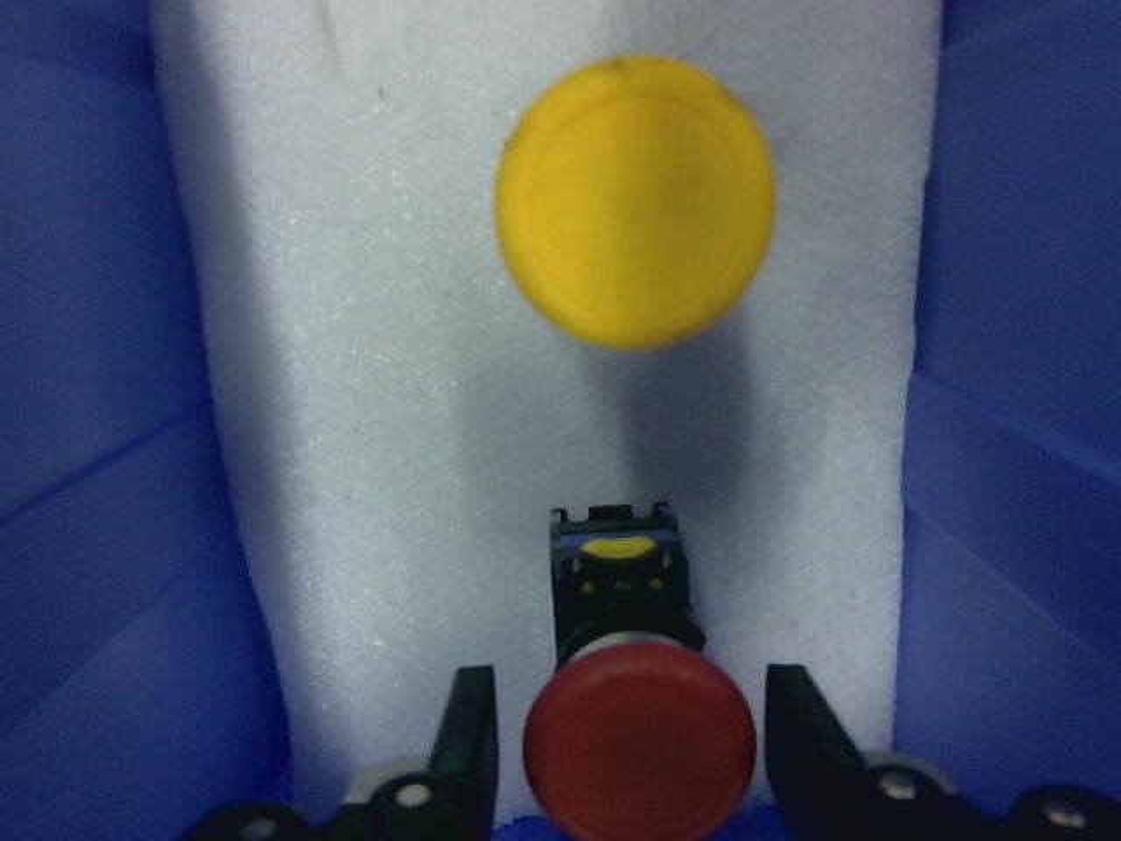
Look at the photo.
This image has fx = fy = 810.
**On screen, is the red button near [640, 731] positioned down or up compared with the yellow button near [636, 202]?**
down

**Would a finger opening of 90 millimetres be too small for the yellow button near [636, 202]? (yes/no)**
no

